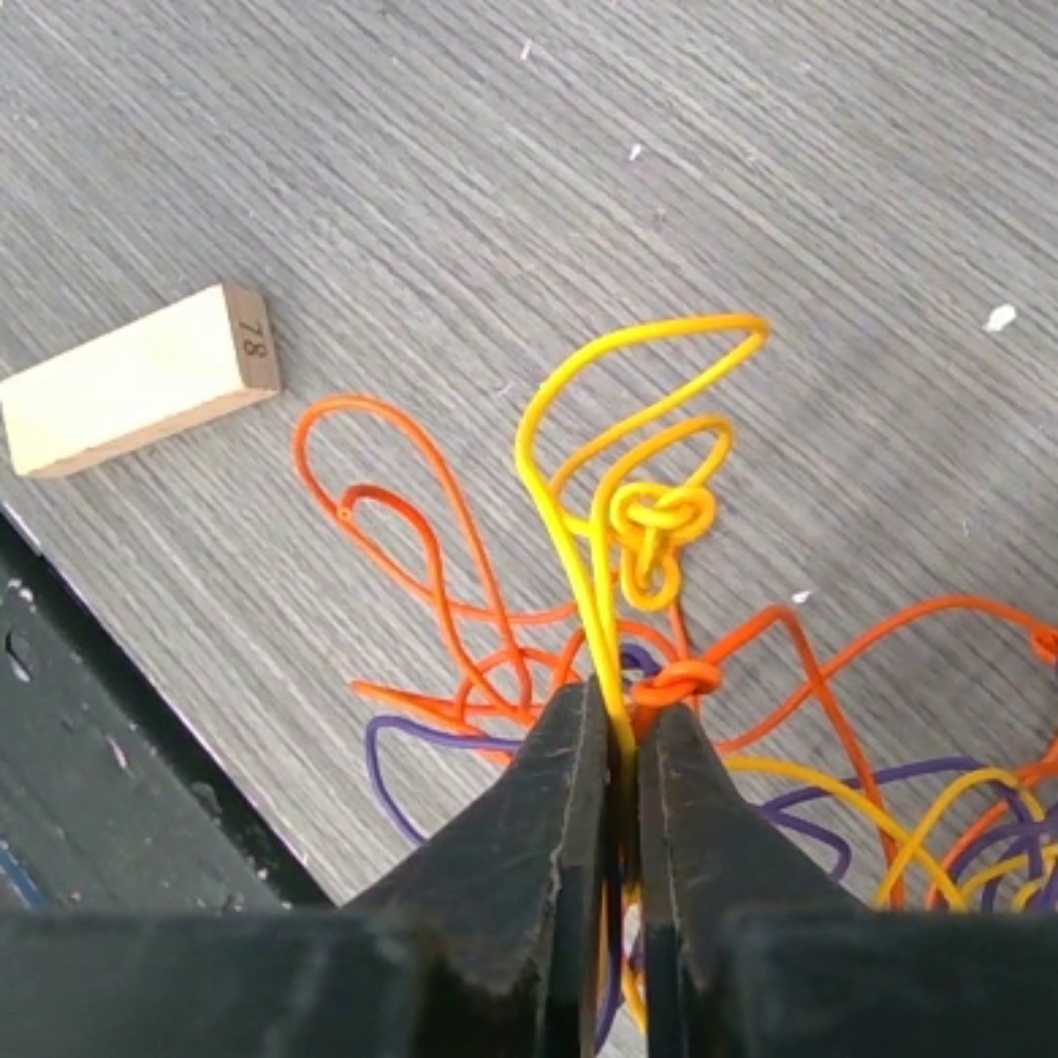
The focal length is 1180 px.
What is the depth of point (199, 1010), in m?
0.032
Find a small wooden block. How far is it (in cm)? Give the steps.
Location: (172, 370)
Endpoints: (117, 330), (159, 436)
Apparent span = sqrt((159 - 117)**2 + (436 - 330)**2) = 114 px
True span ~ 2.7 cm
Distance = focal length * true span / apparent span = 1180 * 2.7 / 114 = 27.9 cm
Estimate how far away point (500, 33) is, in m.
0.246
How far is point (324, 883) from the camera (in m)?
0.273
